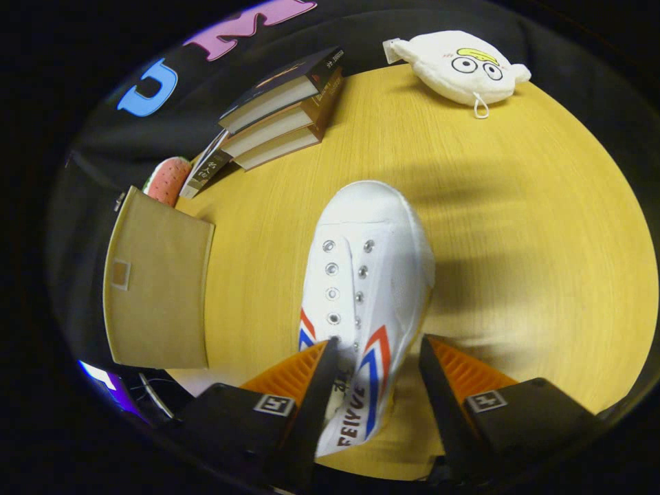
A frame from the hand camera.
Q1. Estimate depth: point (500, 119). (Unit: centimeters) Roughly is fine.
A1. 17 cm

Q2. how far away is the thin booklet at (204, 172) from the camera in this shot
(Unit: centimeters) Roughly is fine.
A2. 39 cm

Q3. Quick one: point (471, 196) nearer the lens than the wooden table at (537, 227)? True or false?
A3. False

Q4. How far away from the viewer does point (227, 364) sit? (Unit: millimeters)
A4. 266 mm

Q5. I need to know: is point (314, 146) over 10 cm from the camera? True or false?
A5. True

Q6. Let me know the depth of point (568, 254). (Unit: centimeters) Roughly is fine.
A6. 10 cm

